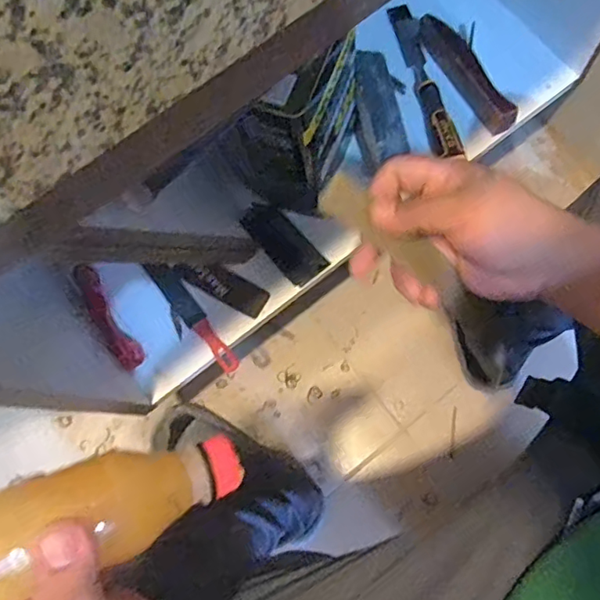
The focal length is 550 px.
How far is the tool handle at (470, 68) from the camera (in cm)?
76.6
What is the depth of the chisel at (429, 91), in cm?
79.4
